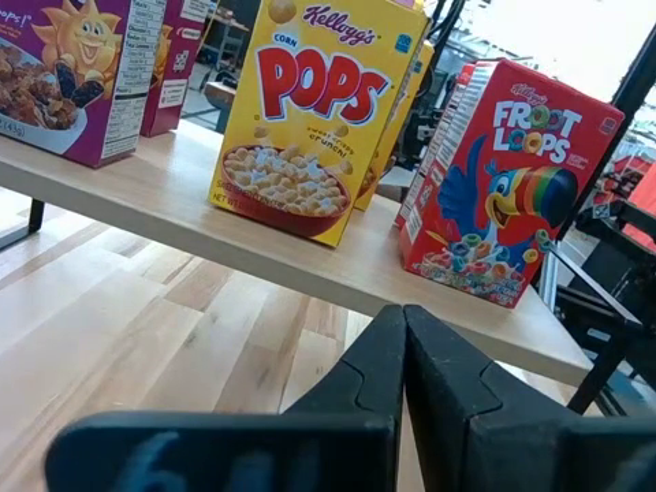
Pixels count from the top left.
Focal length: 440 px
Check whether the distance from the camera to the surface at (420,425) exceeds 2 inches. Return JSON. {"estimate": true}
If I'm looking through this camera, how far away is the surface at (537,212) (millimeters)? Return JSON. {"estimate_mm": 229}
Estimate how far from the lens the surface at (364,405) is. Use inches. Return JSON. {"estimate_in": 2.4}
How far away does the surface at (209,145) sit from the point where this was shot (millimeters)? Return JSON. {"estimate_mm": 342}
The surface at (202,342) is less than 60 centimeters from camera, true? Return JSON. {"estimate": true}
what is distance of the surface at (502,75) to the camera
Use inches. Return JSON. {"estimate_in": 8.1}
